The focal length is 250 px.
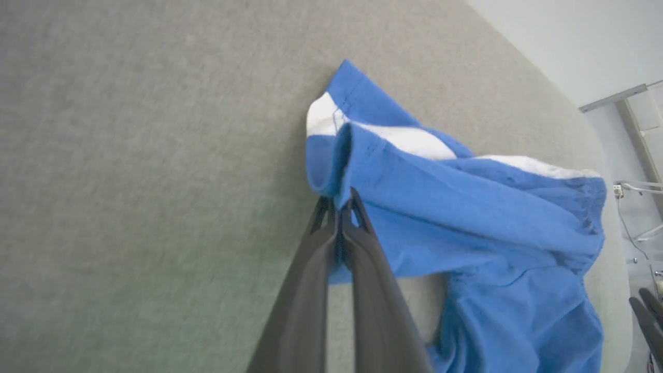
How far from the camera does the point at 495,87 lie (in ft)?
0.86

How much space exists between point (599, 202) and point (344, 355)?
0.29 metres

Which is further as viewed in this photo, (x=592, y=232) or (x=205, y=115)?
(x=592, y=232)

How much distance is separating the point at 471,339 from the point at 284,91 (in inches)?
7.54

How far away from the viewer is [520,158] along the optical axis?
0.758ft

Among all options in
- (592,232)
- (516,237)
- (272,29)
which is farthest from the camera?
(592,232)

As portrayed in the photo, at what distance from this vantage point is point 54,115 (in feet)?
0.30

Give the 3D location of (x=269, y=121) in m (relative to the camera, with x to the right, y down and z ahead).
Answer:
(-0.031, -0.028, 0.131)

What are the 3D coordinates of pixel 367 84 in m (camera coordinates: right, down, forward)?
(0.025, -0.059, 0.163)

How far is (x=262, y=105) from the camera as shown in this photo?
5.14 inches

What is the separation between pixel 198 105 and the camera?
0.380 feet

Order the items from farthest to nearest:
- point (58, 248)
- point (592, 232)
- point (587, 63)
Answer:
1. point (587, 63)
2. point (592, 232)
3. point (58, 248)

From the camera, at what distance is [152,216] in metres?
0.10

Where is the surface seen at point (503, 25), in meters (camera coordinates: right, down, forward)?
(0.674, -0.582, 0.947)

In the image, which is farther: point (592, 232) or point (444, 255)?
point (592, 232)

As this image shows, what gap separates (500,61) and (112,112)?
36.0 centimetres

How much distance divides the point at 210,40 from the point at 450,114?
17.9 cm

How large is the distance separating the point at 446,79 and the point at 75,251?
0.840 feet

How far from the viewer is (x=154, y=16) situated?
11.5cm

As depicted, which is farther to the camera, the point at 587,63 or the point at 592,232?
the point at 587,63

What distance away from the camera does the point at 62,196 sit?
0.09 meters

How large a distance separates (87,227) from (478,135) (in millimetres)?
263

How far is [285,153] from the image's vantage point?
13.1 cm
